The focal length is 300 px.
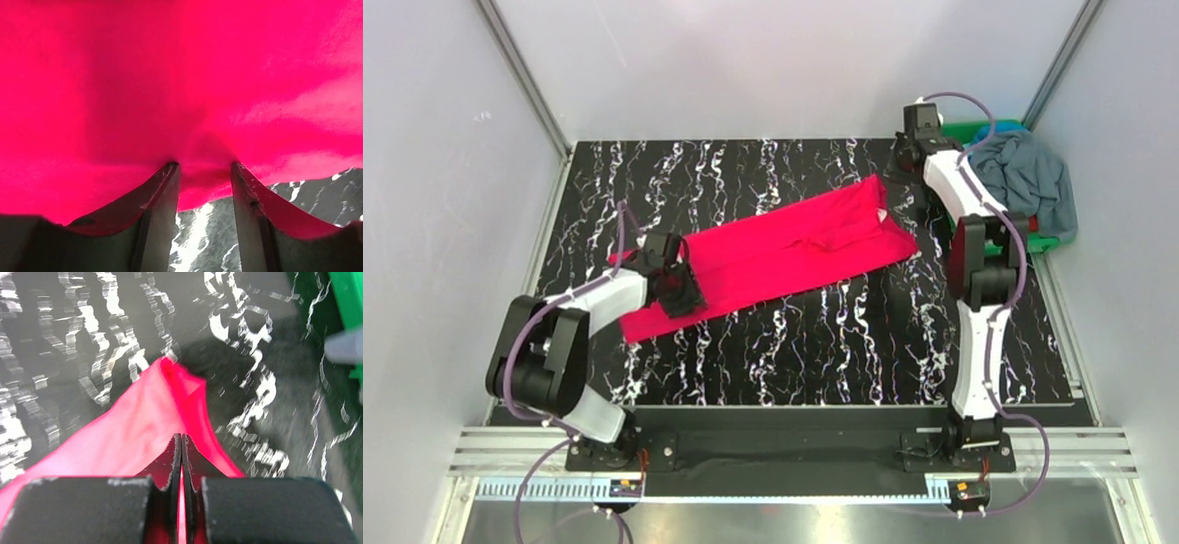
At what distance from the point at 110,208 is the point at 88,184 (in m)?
0.06

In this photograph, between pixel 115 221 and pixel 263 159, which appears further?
pixel 263 159

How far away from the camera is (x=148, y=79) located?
0.413 feet

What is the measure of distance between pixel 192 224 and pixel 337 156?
9.5 cm

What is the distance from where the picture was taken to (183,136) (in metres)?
0.14

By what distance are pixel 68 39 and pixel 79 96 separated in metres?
0.02

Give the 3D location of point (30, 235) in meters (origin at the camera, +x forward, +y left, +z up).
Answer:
(0.037, 0.018, -0.012)

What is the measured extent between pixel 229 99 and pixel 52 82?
0.07 m

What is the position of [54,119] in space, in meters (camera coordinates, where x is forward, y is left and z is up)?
(0.125, 0.052, 0.007)

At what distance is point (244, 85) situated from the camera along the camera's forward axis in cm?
13.3

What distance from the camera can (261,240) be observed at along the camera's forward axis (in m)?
0.07

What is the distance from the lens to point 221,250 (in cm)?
19.8

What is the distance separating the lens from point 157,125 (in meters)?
0.14

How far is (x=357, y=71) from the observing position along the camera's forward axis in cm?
14.0

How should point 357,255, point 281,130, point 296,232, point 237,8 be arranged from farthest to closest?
point 281,130 > point 237,8 > point 296,232 > point 357,255

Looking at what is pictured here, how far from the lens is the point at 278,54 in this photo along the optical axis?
0.13m

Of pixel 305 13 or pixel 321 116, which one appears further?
pixel 321 116

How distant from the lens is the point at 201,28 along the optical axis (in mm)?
117

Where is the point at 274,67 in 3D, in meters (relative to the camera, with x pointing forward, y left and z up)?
(0.130, -0.042, 0.031)

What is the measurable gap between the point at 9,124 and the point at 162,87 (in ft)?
0.20

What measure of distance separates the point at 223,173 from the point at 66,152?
3.07 inches

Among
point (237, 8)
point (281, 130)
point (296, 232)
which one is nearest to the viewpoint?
point (296, 232)

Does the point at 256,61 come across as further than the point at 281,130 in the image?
No
